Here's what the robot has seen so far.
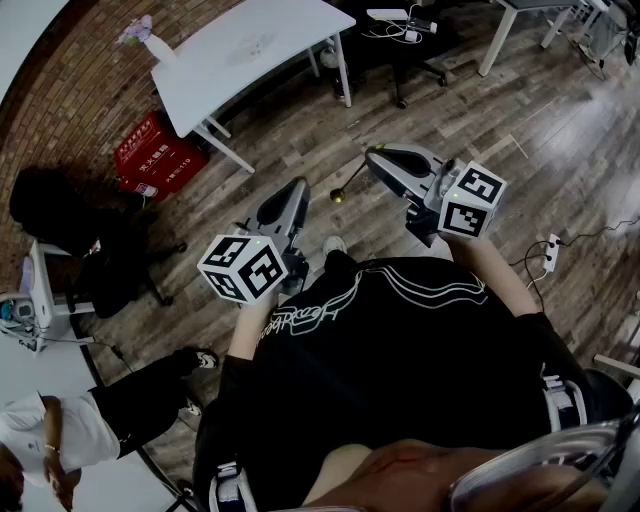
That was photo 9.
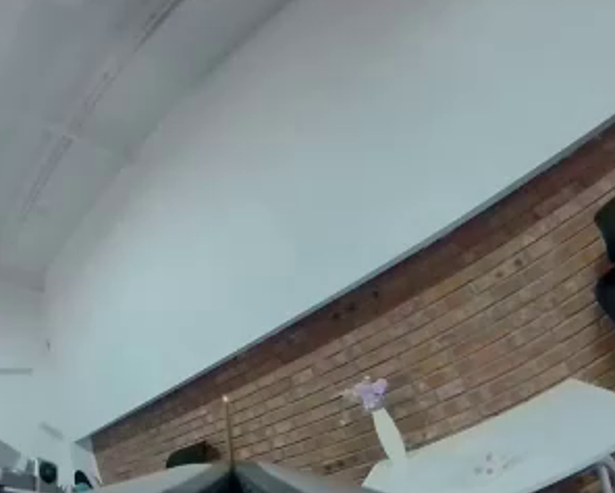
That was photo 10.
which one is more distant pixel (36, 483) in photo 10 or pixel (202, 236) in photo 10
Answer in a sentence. Of pixel (36, 483) in photo 10 and pixel (202, 236) in photo 10, the more remote from the camera is pixel (202, 236) in photo 10.
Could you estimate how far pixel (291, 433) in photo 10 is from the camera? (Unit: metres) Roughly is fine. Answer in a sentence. Pixel (291, 433) in photo 10 sits 1.3 m from the camera.
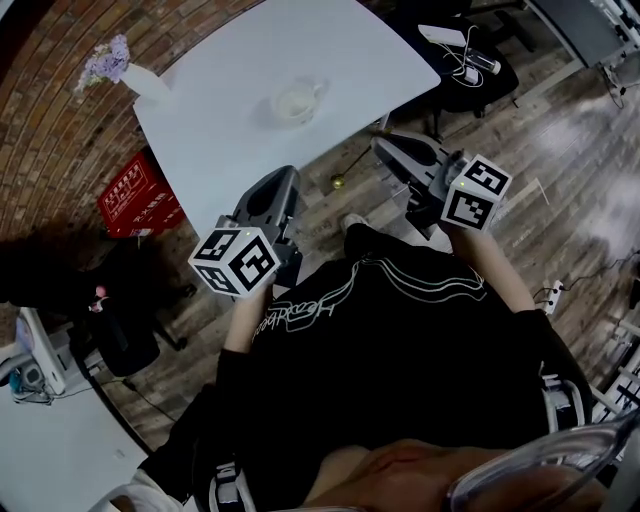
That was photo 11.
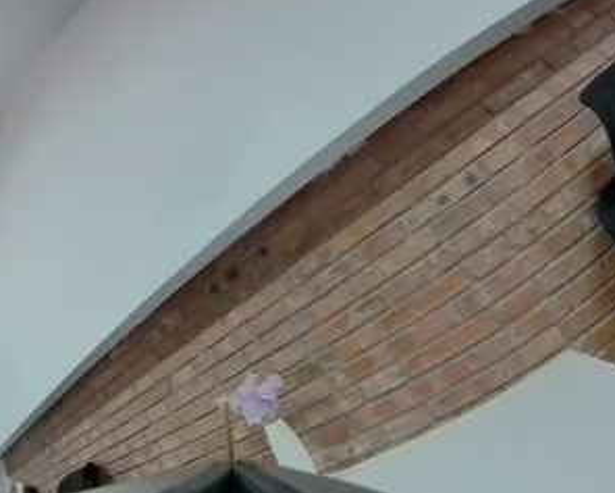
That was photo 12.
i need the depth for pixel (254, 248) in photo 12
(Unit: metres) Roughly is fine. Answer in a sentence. Pixel (254, 248) in photo 12 is at a depth of 0.9 m.
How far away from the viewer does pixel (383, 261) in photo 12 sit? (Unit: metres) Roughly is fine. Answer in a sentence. The camera is separated from pixel (383, 261) in photo 12 by 0.8 m.
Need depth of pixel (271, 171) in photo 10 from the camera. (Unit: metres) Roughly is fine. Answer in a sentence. Pixel (271, 171) in photo 10 sits 1.6 m from the camera.
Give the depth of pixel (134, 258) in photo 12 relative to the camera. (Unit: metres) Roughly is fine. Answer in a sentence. Pixel (134, 258) in photo 12 has a depth from the camera of 0.9 m.
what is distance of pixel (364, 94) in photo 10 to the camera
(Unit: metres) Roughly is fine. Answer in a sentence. From the lens, pixel (364, 94) in photo 10 is about 1.5 m away.
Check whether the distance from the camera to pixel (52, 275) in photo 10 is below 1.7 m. Nope
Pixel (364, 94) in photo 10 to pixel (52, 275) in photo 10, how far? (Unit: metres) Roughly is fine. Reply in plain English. Straight-line distance, pixel (364, 94) in photo 10 to pixel (52, 275) in photo 10: 3.1 m.
